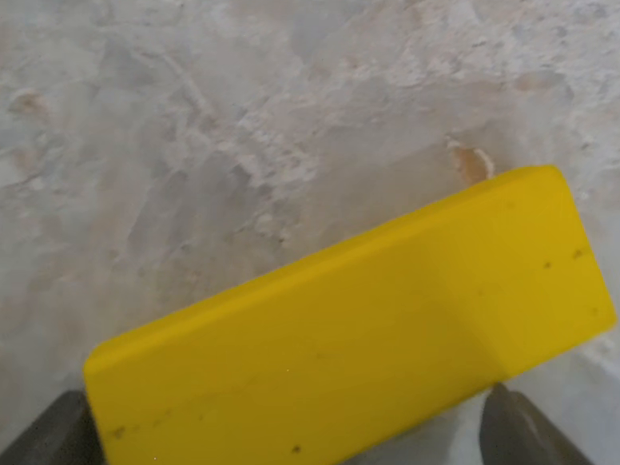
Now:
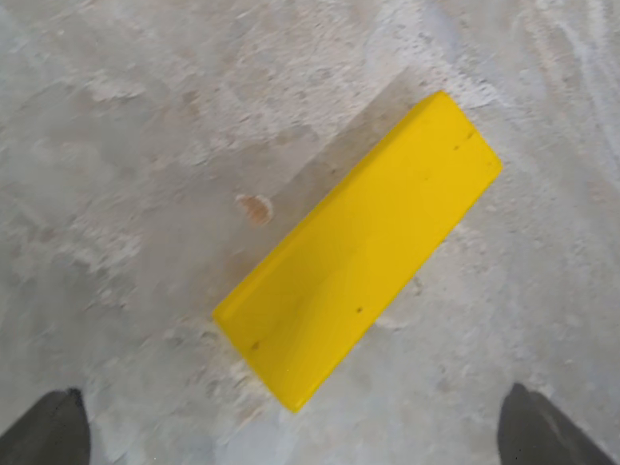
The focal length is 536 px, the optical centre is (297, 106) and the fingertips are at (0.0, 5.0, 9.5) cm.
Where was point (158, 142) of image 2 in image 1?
[364, 45]
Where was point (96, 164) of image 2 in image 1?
[283, 52]
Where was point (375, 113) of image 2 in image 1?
out of view
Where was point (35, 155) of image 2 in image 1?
[214, 21]
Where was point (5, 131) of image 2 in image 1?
out of view
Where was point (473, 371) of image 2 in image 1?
out of view
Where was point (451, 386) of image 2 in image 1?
out of view
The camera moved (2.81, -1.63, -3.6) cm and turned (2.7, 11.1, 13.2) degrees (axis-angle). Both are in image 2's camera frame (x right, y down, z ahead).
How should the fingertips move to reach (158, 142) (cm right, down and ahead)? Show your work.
Match in image 1: (364, 45)
Lens distortion: small
Corrected for the turn = (364, 45) rotated by (-2.7, -11.1, -13.2) degrees = (248, 69)
Disparity in x = 248 - 158 = 90 px
Pixels from centre = 248 - 297 = -49 px
Depth = (focal length * move right - pixels from centre * move ahead) / disparity = (536 * 2.81 - (-49) * (-3.6)) / 90 = (1506.16 - 176.4) / 90 = 1329.76 / 90 = 14.8 cm
Right of the camera = (x - centre x) * depth / focal length = (158 - 297) * 14.8 / 536 = -3.8 cm
Down from the camera = (y - centre y) * depth / focal length = (142 - 106) * 14.8 / 536 = 1.0 cm
Offset = (right, down, depth) - fingertips = (-3.8, 1.0, 14.8) - (0.0, 5.0, 9.5) = (-3.8, -4.0, 5.3) cm
Would closing now pinch that exact spot? no
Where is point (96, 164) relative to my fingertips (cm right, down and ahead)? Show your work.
Match in image 1: (283, 52)
Lens distortion: small
Corrected for the turn = (283, 52) rotated by (-2.7, -11.1, -13.2) degrees = (169, 93)
Disparity in x = 169 - 96 = 73 px
Pixels from centre = 169 - 297 = -128 px
Depth = (focal length * move right - pixels from centre * move ahead) / disparity = (536 * 2.81 - (-128) * (-3.6)) / 73 = (1506.16 - 460.8) / 73 = 1045.36 / 73 = 14.3 cm
Right of the camera ~ -5.4 cm
Down from the camera ~ 1.4 cm
Offset = (right, down, depth) - fingertips = (-5.4, 1.4, 14.3) - (0.0, 5.0, 9.5) = (-5.4, -3.6, 4.8) cm
Would closing now pinch that exact spot? no
